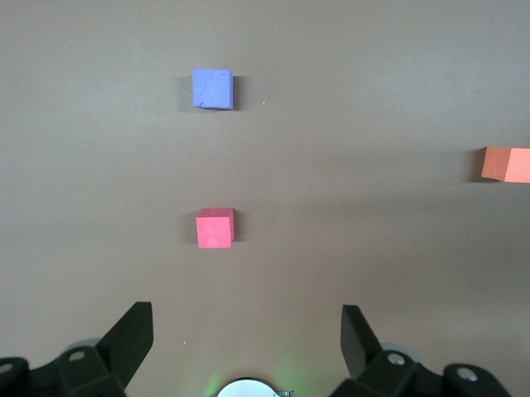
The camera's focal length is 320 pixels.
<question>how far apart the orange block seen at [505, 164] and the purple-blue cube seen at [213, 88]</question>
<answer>524 mm</answer>
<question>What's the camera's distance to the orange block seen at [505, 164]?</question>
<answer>562 mm</answer>
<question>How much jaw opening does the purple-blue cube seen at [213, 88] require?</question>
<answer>66 mm</answer>
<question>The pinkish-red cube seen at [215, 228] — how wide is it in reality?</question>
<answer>67 mm</answer>
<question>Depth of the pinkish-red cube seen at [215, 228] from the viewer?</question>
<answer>579 mm</answer>
